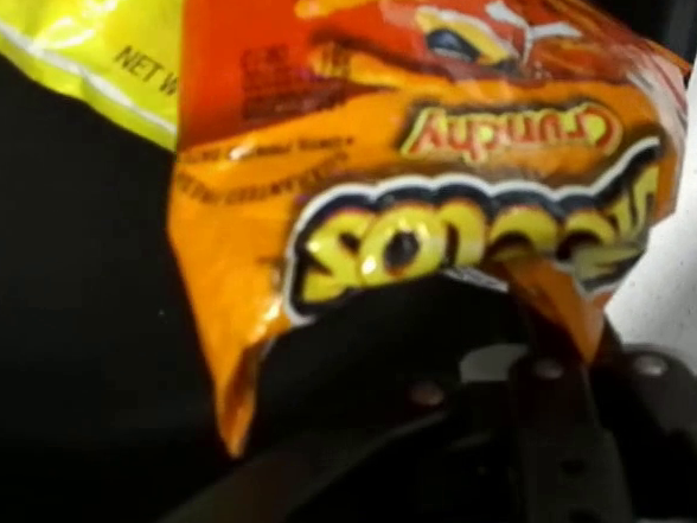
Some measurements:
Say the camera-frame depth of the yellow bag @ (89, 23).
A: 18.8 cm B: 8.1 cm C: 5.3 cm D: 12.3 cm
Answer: A
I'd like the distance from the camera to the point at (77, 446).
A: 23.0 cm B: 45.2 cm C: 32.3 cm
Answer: A
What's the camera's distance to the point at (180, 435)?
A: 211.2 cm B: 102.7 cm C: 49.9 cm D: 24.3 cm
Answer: D
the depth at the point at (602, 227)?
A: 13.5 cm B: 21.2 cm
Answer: A
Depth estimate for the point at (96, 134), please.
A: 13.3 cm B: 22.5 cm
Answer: B
